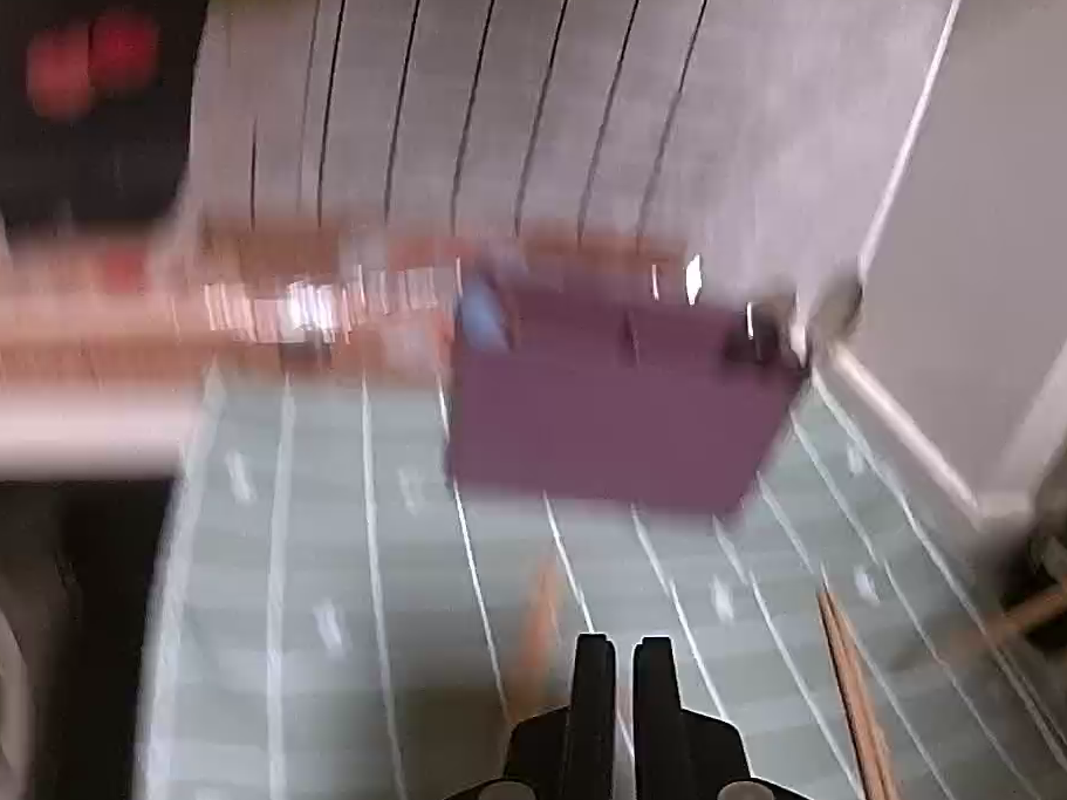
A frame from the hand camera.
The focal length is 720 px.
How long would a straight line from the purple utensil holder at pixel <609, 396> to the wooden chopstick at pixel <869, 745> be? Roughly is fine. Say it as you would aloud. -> twenty-two centimetres
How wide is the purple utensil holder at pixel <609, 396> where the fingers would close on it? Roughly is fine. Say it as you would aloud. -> twelve centimetres
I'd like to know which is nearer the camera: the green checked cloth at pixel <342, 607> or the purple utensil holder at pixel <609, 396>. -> the green checked cloth
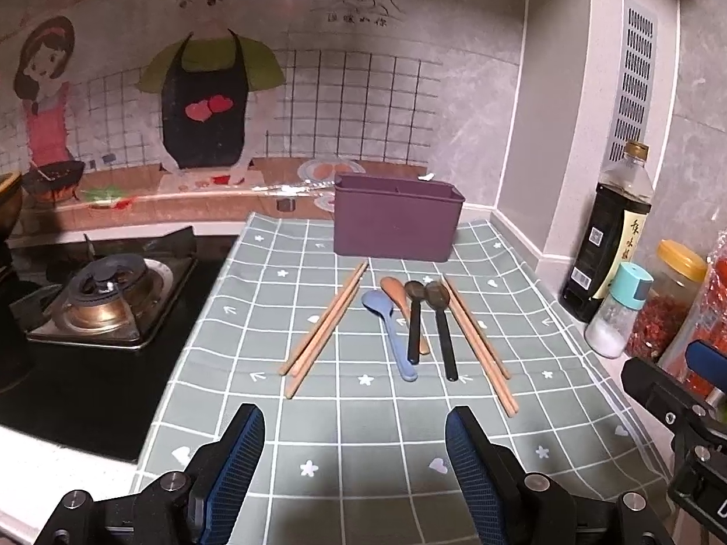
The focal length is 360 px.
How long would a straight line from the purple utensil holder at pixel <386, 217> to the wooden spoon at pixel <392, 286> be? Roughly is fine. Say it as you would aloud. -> eleven centimetres
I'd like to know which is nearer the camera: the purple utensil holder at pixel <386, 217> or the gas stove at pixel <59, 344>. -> the gas stove
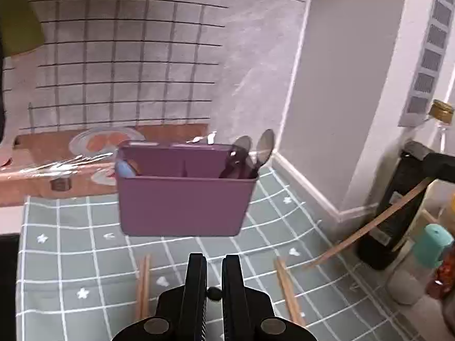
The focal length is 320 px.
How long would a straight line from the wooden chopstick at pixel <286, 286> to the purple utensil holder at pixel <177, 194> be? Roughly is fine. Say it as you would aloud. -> nineteen centimetres
